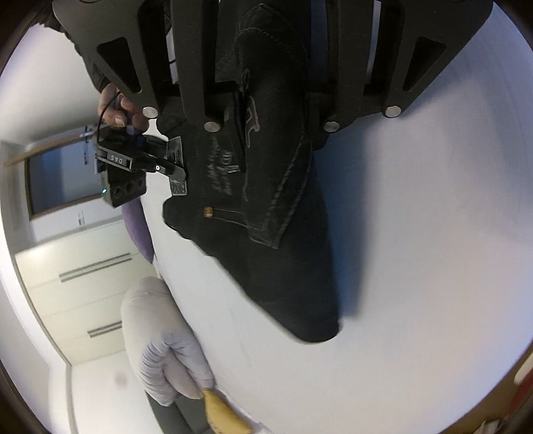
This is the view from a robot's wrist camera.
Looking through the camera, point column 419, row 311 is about 4.6 inches away.
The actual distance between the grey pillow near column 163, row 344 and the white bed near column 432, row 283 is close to 40.8 inches.
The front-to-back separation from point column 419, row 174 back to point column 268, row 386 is 10.9 inches.
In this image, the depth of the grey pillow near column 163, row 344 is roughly 28.9 inches.
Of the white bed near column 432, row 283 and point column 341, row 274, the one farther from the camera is point column 341, row 274.
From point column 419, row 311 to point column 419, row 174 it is 4.1 inches.
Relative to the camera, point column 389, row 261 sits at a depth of 5.3 inches.
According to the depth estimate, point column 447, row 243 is 3.8 inches from the camera.
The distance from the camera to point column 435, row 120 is 3.3 inches.
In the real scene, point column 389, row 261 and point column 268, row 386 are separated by 18.4 inches, point to point.
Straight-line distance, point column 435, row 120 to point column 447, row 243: 3.1 inches.
